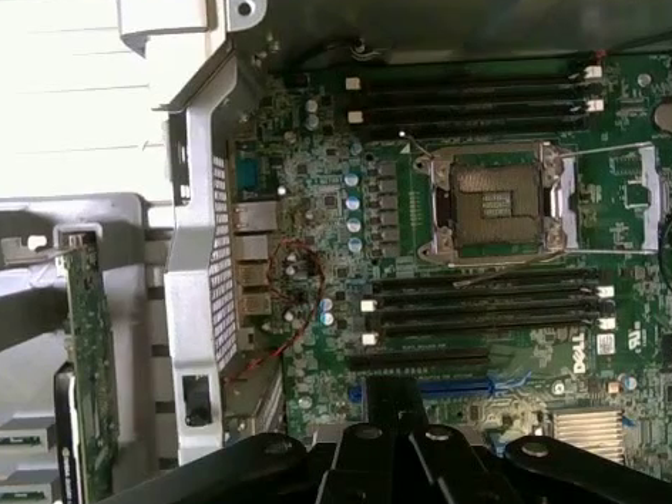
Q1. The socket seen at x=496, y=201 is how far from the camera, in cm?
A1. It's about 35.3 cm away.

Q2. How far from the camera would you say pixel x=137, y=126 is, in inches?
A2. Depth: 14.7 in.

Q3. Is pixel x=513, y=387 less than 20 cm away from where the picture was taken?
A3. No

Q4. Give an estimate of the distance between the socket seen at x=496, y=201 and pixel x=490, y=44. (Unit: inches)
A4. Approximately 3.7 in.

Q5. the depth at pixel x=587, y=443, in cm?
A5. 36.0 cm.

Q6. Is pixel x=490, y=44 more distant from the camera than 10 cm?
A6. Yes

